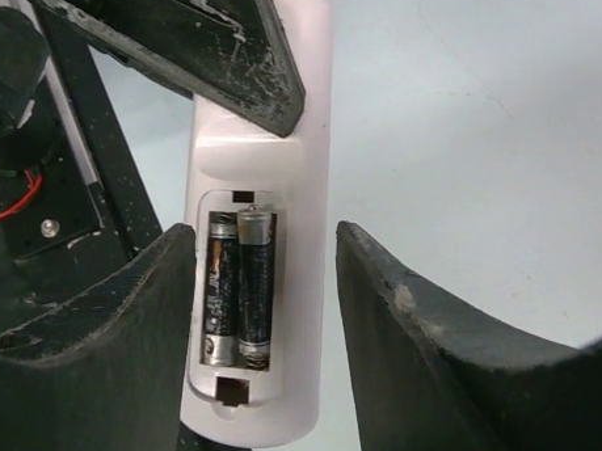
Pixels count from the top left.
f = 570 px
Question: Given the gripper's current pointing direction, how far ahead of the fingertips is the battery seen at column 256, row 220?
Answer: about 1.4cm

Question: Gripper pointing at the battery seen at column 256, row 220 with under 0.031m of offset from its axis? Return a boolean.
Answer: true

